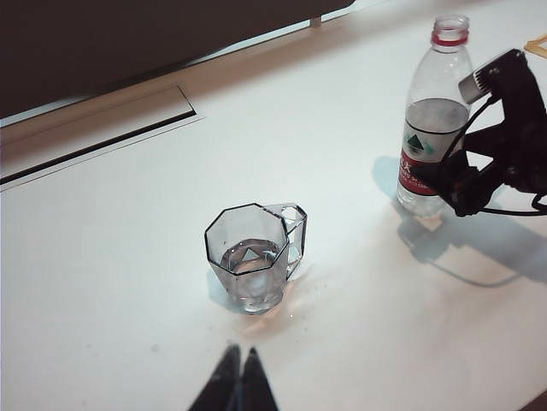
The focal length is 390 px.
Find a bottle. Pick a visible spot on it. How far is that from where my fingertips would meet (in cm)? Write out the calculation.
Where the fingertips would meet: at (242, 362), depth: about 9.5 cm
Bottle: at (438, 110), depth: about 38.3 cm
Ahead = object depth - fingertip depth = 38.3 - 9.5 = 28.8 cm
Right of the fingertips: about 16.4 cm
Down from the fingertips: about -13.2 cm
Distance = sqrt(ahead^2 + right^2 + down^2) = sqrt(28.8^2 + 16.4^2 + (-13.2)^2) = 35.7 cm
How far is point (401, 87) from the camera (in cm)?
66.2
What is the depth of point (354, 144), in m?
0.583
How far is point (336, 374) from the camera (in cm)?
38.1
